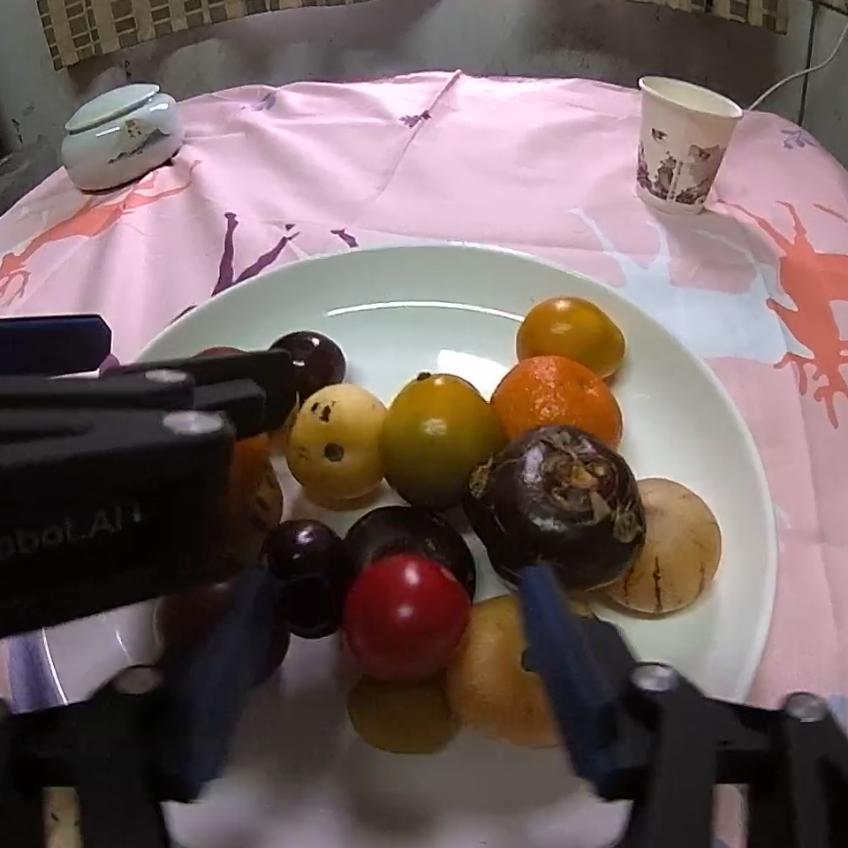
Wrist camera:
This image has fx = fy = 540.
Input: Judging sizes from this photo as if everything were the same distance away, would you underestimate or overestimate the size of the red fruit near (406, 610) relative to the paper cup?
Output: overestimate
Input: After a left-right flip of the image, is the red fruit near (406, 610) to the right or left of the paper cup?
Output: right
Input: For the paper cup to come late in a sideways sweep across the picture, which side should the sweep start on, right or left?
Output: left
Input: Treated as a south-up map, would the red fruit near (406, 610) lie to the north of the paper cup?
Output: yes
Input: If a sheet were pulled sideways across the picture so it covered the red fruit near (406, 610) before the orange near (544, 391), which side would it come from, left or right?
Output: left
Input: Is the sign of range_to(the orange near (544, 391)) minus range_to(the paper cup) positive or negative?
Output: negative
